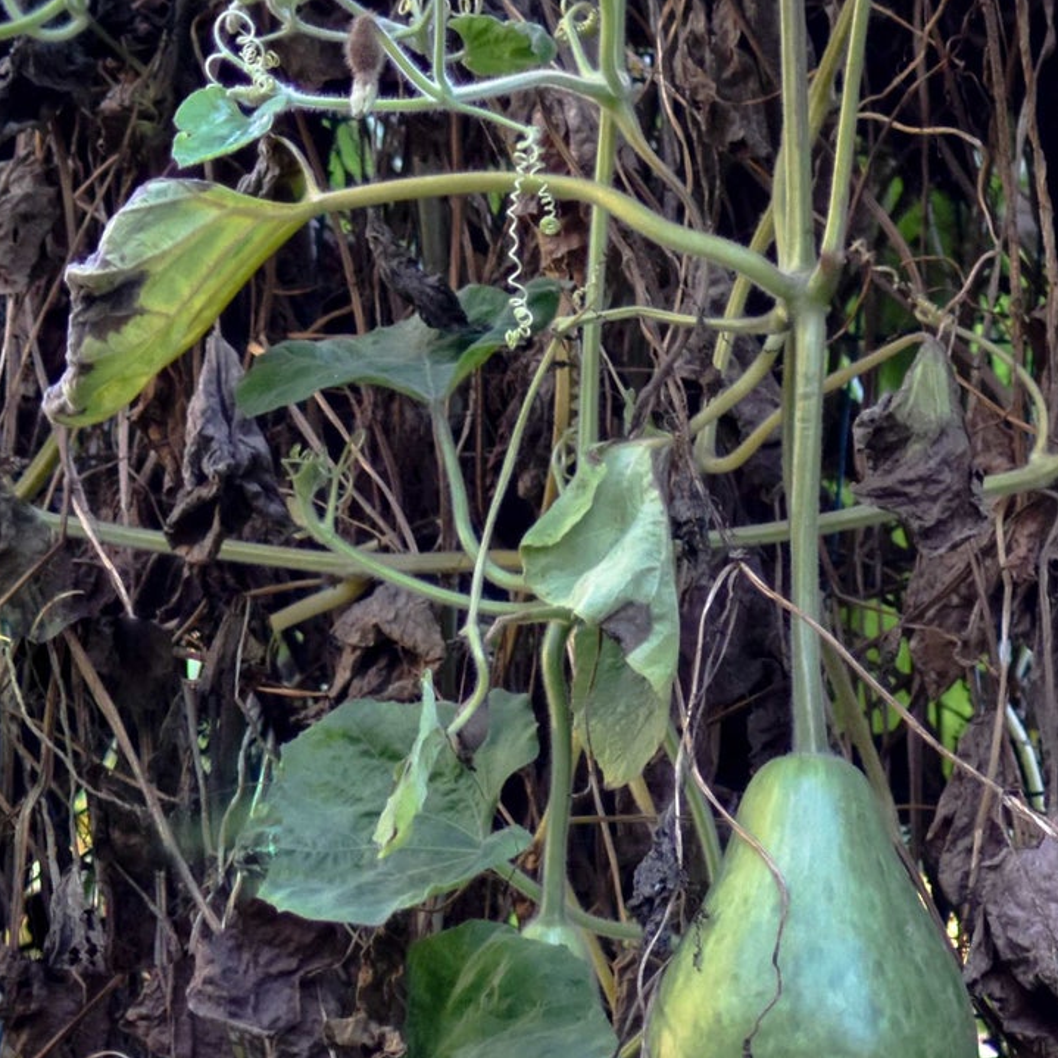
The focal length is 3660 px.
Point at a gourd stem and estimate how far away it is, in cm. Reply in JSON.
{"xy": [805, 524], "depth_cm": 109.0}
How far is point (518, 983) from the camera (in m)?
1.091
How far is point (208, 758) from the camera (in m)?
1.330
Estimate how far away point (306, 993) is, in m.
1.215
